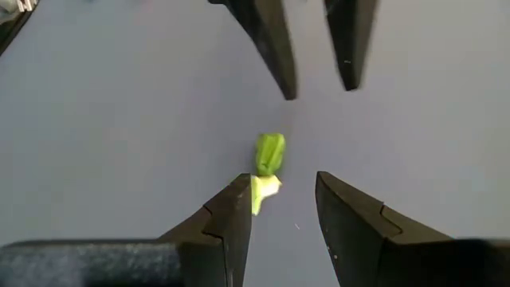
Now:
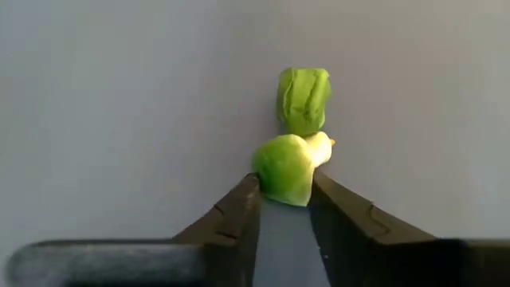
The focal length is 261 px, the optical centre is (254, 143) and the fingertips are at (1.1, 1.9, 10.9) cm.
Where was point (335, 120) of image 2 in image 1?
[289, 166]
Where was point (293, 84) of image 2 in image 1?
[263, 146]
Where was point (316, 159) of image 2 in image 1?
[265, 193]
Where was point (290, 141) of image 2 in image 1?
[254, 180]
